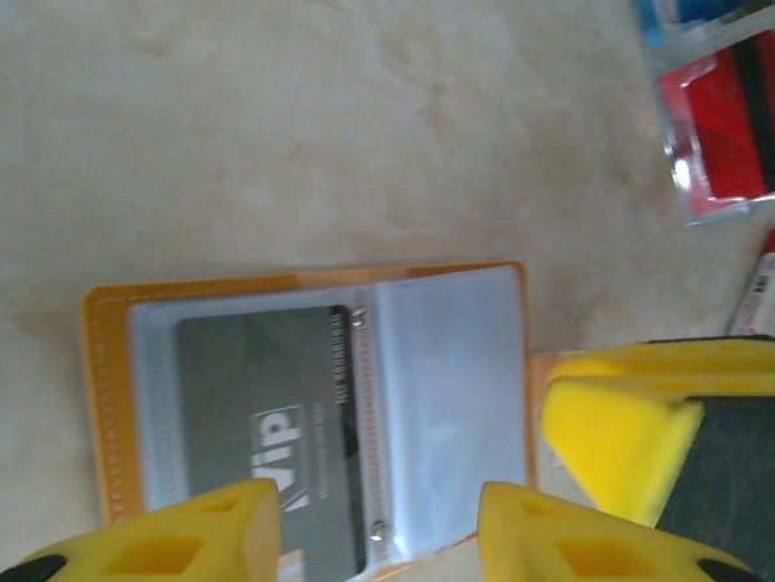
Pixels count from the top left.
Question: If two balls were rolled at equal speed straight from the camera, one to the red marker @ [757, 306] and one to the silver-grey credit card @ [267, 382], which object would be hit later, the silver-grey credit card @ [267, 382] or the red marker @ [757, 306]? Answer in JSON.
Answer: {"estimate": "the red marker"}

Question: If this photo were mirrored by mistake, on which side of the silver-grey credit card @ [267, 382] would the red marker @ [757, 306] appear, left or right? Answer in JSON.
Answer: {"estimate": "left"}

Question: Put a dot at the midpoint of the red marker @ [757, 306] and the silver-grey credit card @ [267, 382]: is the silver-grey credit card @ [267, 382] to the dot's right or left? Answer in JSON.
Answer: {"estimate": "left"}

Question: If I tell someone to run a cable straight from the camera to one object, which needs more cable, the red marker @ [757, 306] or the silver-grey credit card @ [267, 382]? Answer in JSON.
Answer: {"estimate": "the red marker"}

